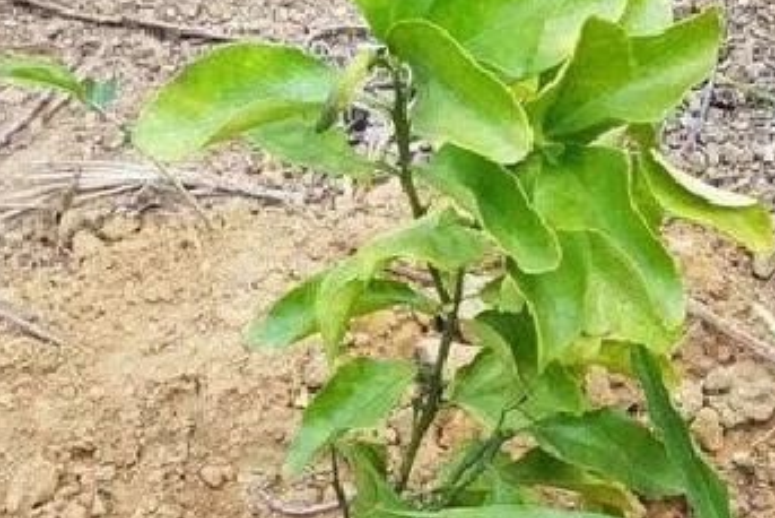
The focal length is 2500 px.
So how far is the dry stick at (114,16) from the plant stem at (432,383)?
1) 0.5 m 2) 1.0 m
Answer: 1)
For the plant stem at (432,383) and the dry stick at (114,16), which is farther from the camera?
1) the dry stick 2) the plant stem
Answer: 1)
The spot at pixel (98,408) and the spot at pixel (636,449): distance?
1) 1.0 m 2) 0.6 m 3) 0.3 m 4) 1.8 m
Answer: 3)
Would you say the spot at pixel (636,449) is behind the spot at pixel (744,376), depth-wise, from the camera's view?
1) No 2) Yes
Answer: 1)
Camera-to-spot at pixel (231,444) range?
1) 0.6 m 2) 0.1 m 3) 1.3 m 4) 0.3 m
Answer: 3)
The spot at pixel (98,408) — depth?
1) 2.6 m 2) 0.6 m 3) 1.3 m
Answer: 3)
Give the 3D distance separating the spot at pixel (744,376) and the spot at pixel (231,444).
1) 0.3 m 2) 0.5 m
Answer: 1)
